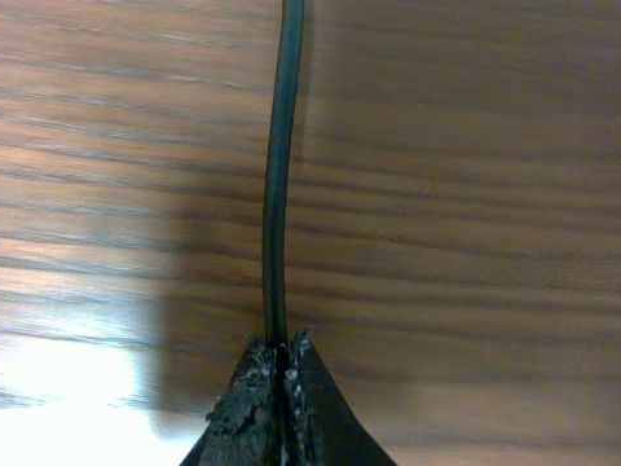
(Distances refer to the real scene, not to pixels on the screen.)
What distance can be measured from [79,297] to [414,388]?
0.085 meters

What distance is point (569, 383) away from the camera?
116 millimetres

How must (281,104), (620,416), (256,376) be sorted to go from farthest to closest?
(620,416), (281,104), (256,376)

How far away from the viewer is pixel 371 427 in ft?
0.351

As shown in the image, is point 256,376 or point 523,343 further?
point 523,343

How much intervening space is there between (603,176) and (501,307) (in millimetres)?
43

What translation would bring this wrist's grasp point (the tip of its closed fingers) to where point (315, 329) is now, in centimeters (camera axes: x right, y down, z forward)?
(1.1, -1.1, 0.8)

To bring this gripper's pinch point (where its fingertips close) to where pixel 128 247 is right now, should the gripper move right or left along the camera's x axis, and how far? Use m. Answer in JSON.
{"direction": "left", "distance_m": 0.033}

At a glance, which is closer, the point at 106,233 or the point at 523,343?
the point at 106,233

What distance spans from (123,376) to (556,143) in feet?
0.398

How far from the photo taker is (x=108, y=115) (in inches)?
3.61

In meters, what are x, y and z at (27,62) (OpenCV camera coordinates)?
(-0.064, -0.038, 0.088)

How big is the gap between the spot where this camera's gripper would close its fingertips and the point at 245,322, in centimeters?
1.5

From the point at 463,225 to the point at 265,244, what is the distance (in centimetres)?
4.9

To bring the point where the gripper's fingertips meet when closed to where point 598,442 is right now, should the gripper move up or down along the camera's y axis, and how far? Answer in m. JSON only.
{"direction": "down", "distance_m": 0.021}

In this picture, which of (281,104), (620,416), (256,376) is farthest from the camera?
(620,416)

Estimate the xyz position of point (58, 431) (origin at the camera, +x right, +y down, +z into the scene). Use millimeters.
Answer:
(-59, 47, 93)

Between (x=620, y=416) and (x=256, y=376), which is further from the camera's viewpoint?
(x=620, y=416)

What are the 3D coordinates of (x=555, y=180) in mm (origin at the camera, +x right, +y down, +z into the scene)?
(62, -13, 112)

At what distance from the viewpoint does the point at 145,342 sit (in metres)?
0.096

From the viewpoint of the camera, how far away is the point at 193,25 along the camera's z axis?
0.309 feet

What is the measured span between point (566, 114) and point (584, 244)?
3.3 cm

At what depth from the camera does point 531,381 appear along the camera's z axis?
11.4 centimetres

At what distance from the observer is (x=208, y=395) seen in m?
0.099

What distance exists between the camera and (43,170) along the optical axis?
9.0 centimetres

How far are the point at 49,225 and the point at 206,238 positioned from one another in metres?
0.036

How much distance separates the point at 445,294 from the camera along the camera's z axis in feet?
0.356
